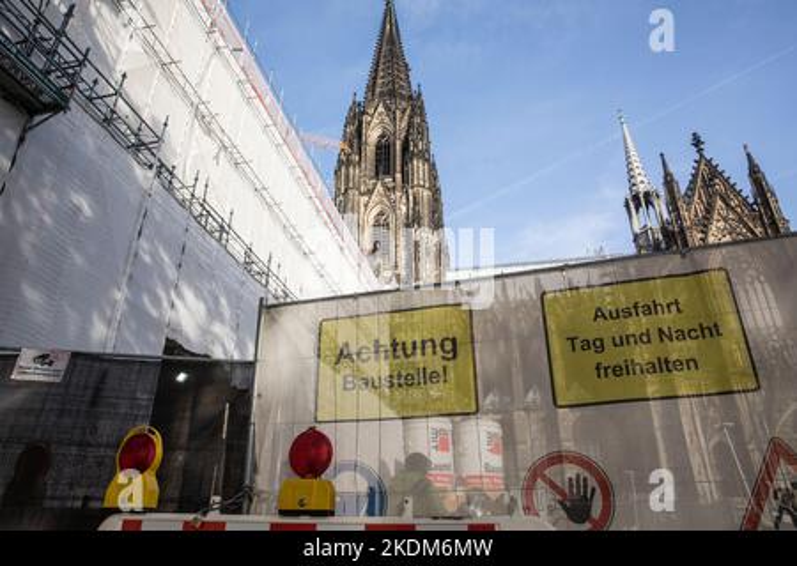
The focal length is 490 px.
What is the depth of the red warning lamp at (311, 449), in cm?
315.2
